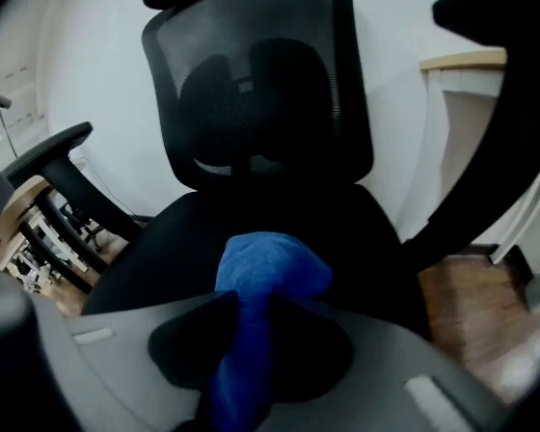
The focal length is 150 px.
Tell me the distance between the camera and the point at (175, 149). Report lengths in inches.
roughly 12.3 inches

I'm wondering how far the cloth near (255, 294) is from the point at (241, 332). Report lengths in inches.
roughly 1.2 inches

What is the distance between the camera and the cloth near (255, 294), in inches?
roughly 3.7 inches

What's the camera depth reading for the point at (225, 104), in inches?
roughly 9.9 inches

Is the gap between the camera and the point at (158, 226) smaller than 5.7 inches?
no

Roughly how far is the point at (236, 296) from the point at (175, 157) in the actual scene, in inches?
roughly 15.3 inches

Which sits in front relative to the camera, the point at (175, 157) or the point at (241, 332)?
the point at (241, 332)

